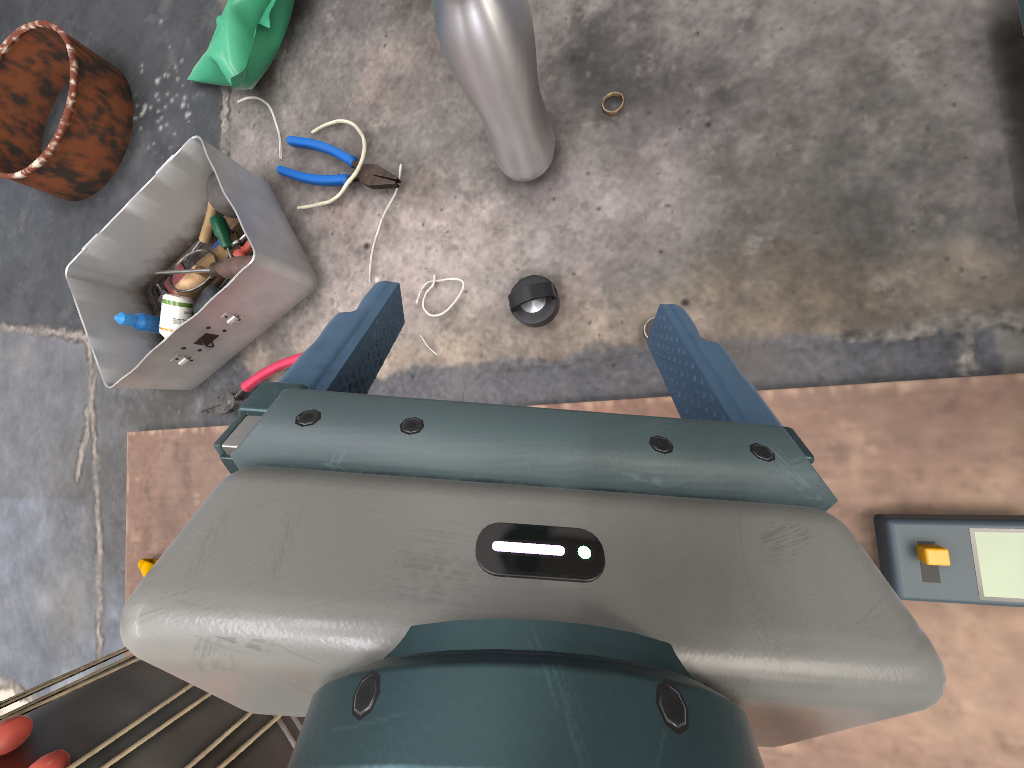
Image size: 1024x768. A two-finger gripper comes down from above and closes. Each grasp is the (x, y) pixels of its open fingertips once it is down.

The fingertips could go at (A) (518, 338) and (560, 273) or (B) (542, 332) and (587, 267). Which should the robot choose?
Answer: A

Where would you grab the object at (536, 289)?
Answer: [[516, 328], [555, 279]]

